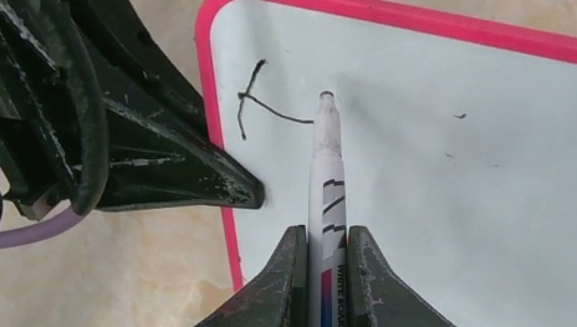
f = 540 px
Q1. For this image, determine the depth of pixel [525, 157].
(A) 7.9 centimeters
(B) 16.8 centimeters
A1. B

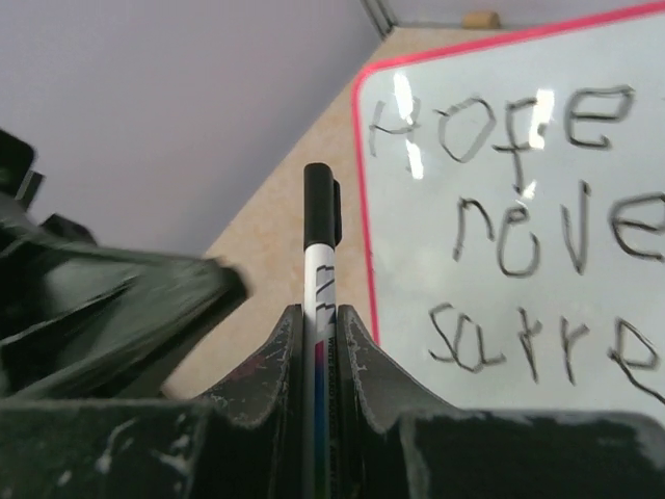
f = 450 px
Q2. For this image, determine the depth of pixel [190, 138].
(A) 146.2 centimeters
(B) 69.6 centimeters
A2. B

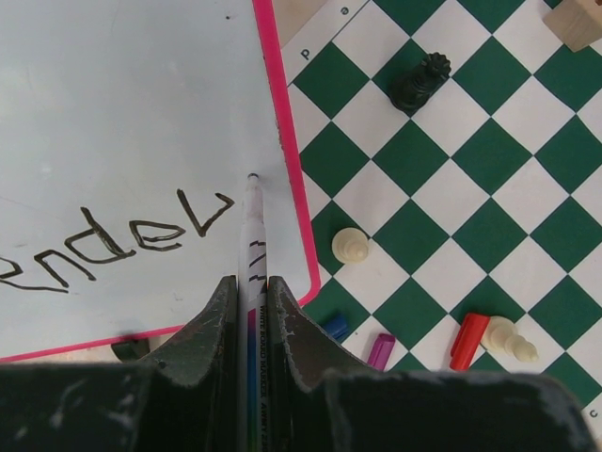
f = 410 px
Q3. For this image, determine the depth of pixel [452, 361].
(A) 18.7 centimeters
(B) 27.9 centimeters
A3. B

